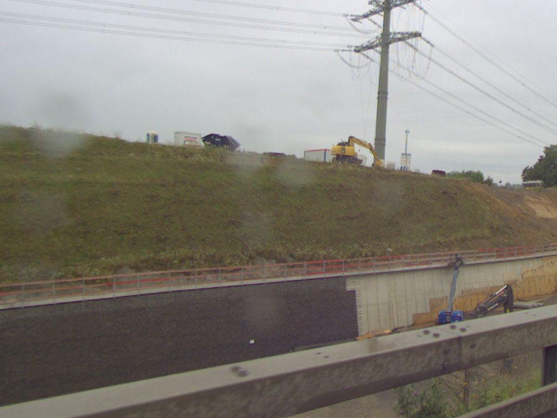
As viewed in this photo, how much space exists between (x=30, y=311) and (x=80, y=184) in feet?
49.2

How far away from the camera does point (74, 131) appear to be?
194ft

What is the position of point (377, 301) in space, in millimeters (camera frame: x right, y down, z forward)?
(9024, 8105, 49152)

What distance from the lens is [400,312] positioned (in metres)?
50.3

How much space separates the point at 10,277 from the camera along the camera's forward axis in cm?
3849

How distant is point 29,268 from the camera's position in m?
39.3

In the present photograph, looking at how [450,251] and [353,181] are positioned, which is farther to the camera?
[353,181]

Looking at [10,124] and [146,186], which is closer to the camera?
[146,186]

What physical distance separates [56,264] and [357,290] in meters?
23.5

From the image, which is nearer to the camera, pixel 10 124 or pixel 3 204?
pixel 3 204

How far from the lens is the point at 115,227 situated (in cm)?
4572

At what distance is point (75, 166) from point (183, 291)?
17.5 m

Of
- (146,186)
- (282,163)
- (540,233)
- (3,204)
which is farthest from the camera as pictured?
(540,233)

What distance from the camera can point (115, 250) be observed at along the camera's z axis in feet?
143

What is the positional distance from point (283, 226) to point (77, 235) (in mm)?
17377

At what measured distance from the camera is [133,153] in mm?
55260

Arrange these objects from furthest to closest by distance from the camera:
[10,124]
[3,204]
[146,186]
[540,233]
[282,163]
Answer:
[540,233]
[282,163]
[10,124]
[146,186]
[3,204]

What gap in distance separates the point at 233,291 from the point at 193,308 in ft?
10.5

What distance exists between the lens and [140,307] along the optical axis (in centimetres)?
3892

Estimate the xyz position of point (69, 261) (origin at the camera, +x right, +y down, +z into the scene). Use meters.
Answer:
(-14.26, 3.51, 41.25)

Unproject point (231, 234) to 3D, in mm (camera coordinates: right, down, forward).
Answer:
(-3831, 2159, 48933)

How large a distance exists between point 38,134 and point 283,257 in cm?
2670

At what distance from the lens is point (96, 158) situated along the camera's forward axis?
52.9 meters
